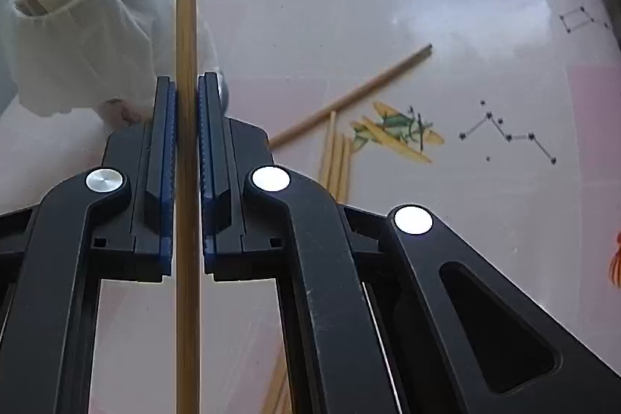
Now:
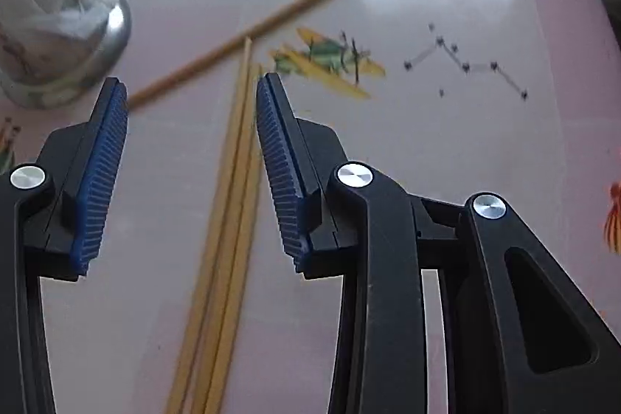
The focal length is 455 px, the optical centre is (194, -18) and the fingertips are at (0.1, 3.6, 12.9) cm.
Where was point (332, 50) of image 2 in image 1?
[402, 122]
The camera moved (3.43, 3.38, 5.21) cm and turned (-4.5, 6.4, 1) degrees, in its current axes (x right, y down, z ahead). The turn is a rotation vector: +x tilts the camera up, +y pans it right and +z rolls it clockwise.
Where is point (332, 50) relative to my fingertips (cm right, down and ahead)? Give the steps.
In image 1: (402, 122)
Lens distortion: too large to triangulate
Depth ≈ 26.4 cm
Right of the camera ≈ 8.4 cm
Down from the camera ≈ 4.1 cm
From the fingertips = (right, down, depth) − fingertips = (8.4, 4.1, 26.4) − (0.1, 3.6, 12.9) = (8.3, 0.5, 13.5) cm
Would the fingertips close on that exact spot? no
